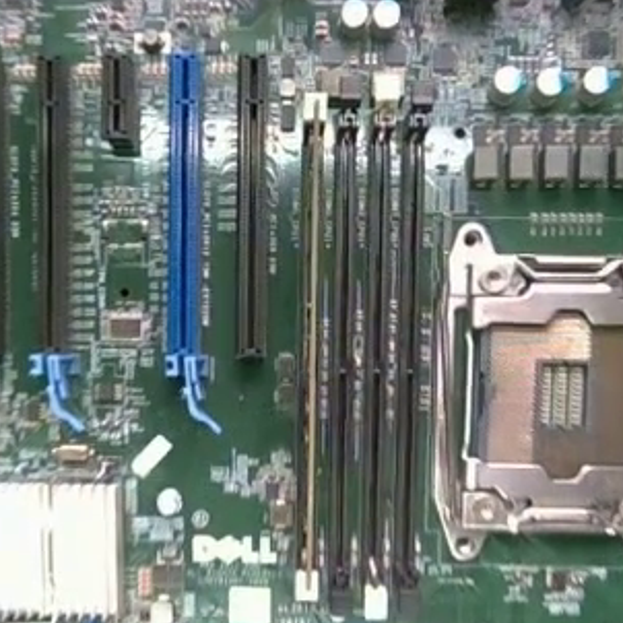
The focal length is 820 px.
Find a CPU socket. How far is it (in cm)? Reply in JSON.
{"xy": [560, 388], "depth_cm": 24.9}
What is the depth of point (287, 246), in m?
0.252
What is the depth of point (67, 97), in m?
0.252
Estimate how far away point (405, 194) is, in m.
0.247
